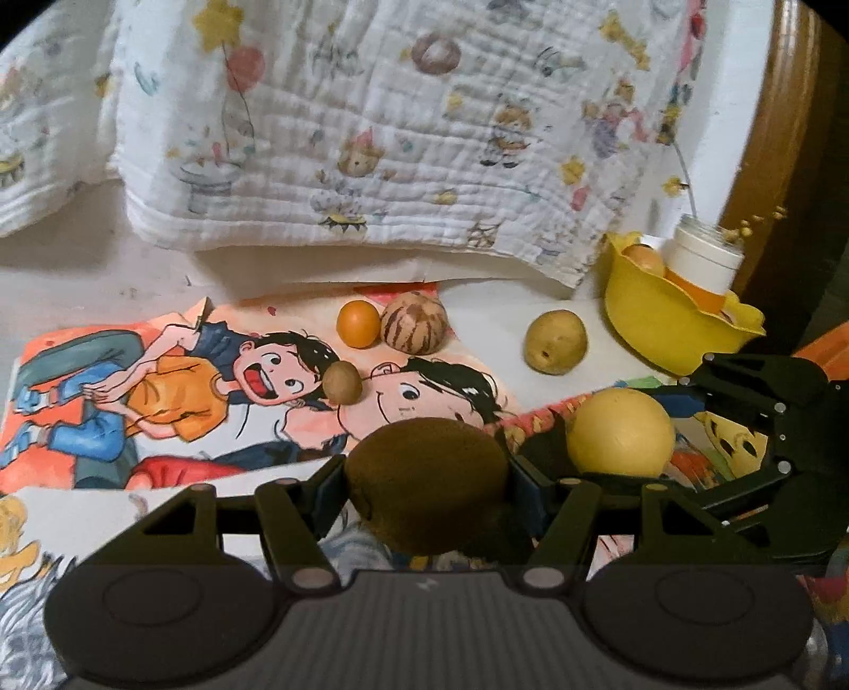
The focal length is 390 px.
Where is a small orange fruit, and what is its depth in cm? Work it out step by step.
Pixel: (358, 324)
Opposite edges: (358, 300), (358, 348)
Apparent size = 348 − 300 = 48 px
Real size ≈ 3.6 cm
Distance from the camera = focal length × real size ÷ apparent size = 390 × 3.6 ÷ 48 = 29.2 cm
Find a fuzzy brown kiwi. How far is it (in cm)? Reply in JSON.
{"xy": [425, 480], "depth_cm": 12.6}
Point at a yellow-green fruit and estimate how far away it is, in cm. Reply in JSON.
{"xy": [620, 432], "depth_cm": 17.2}
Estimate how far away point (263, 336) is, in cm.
27.8
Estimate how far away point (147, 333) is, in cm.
24.3
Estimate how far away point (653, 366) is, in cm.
38.6
